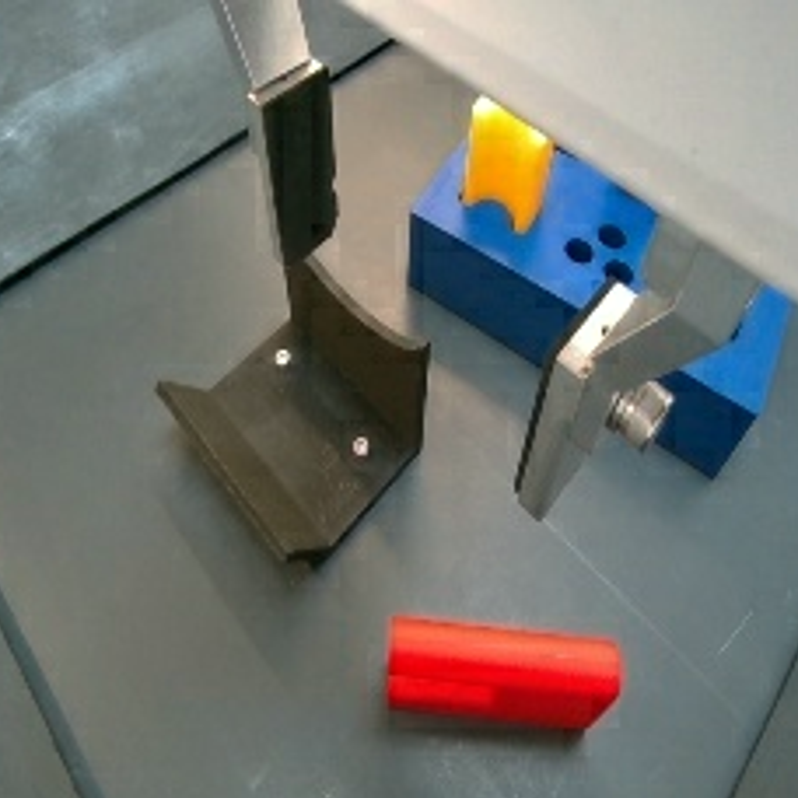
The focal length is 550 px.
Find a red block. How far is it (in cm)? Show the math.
Pixel: (547, 680)
Edges: (390, 662), (616, 686)
Size in pixels = √((616 − 390)² + (686 − 662)²) = 227 px
Actual size ≈ 9.8 cm
Distance = focal length × actual size / size in pixels = 550 × 9.8 / 227 = 23.7 cm
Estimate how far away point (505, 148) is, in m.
0.343
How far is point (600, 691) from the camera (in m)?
0.234
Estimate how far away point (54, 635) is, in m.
0.291
